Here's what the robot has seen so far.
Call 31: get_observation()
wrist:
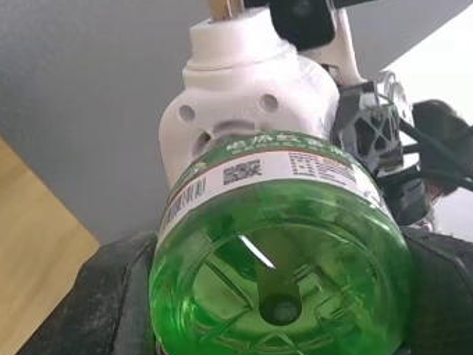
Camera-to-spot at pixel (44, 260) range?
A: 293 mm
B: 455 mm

B

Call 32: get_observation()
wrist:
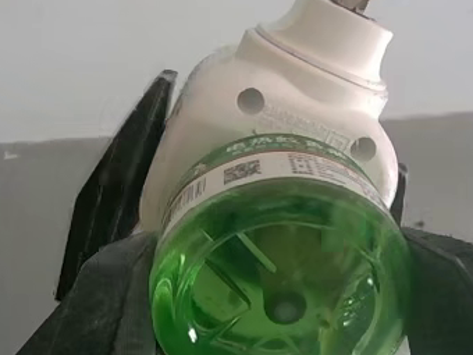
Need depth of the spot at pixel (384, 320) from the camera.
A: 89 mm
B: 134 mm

A

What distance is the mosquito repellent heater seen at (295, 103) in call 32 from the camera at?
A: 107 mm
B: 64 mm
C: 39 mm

A

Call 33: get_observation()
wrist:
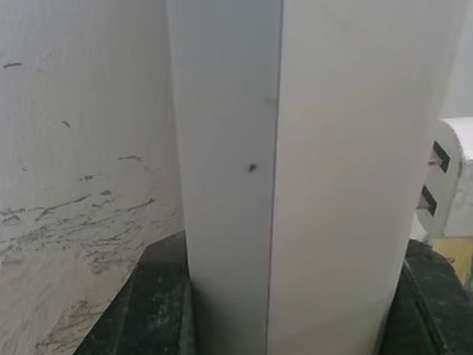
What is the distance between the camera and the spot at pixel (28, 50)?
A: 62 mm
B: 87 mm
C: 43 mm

B

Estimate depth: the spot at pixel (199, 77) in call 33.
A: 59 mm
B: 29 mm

A

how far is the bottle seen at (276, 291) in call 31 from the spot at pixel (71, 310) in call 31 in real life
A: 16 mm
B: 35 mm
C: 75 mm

B

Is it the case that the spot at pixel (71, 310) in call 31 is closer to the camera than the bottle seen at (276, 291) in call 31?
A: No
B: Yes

B

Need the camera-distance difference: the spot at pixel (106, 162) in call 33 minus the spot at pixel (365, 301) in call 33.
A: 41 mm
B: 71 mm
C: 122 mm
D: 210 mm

A

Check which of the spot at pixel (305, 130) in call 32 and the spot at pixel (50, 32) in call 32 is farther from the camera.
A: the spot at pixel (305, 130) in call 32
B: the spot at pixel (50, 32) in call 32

B

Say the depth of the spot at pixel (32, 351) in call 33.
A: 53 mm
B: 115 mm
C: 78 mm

B

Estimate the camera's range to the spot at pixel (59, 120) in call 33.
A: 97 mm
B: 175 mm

A

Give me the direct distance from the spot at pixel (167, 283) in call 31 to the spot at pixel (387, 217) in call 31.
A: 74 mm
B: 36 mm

B

